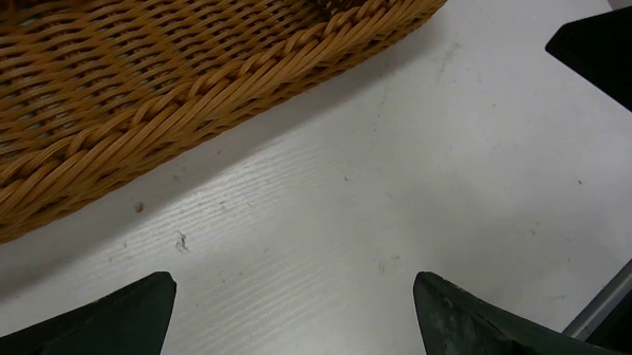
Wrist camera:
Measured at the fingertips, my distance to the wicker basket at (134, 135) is 3.2 in.
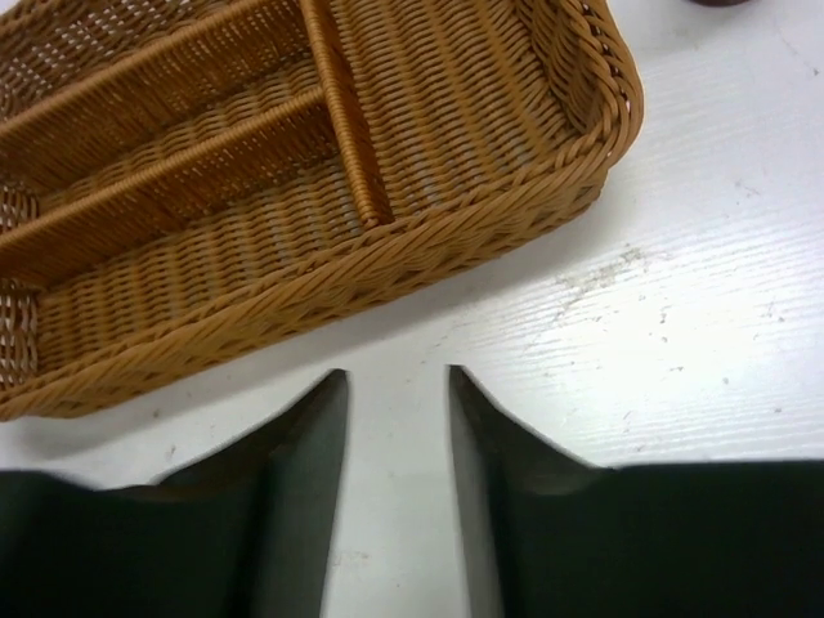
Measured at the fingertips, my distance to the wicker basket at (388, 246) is 3.3 in.
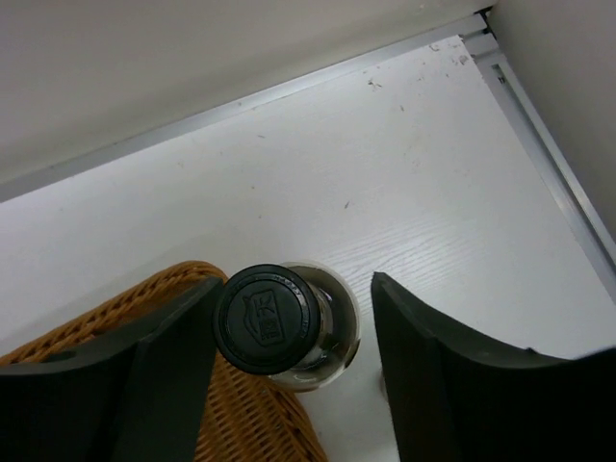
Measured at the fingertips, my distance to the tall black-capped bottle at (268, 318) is 1.6 in.
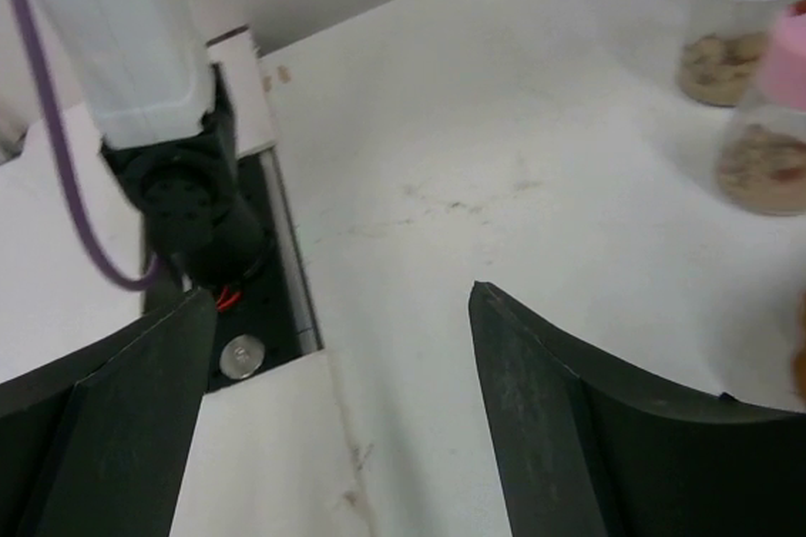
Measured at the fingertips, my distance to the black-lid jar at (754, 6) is 12.3 in.
